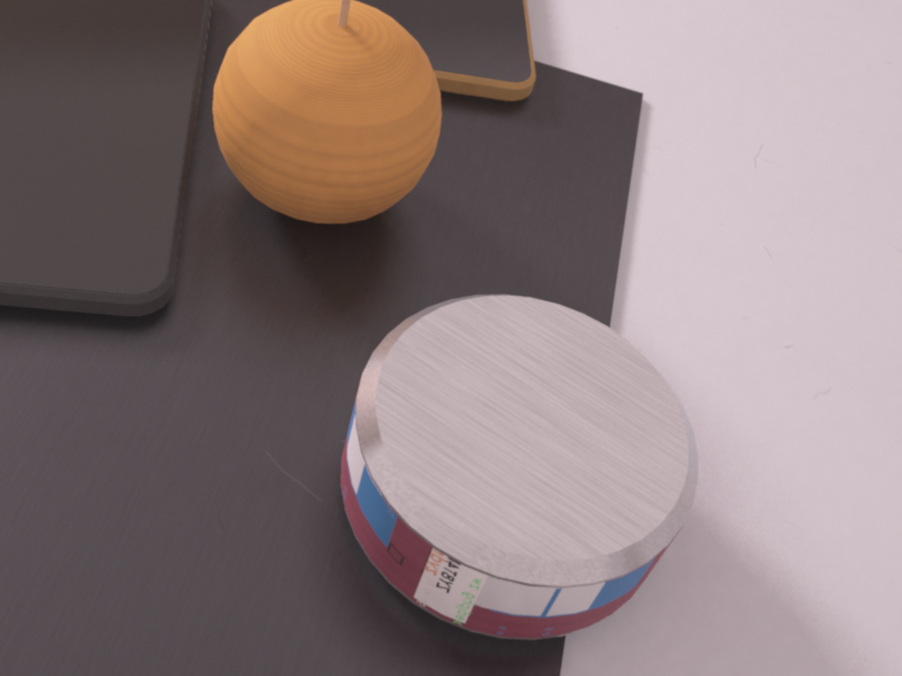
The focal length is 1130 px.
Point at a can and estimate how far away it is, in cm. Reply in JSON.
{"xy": [516, 466], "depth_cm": 25.9}
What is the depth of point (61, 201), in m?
0.318
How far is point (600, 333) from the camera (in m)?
0.291
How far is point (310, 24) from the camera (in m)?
0.308
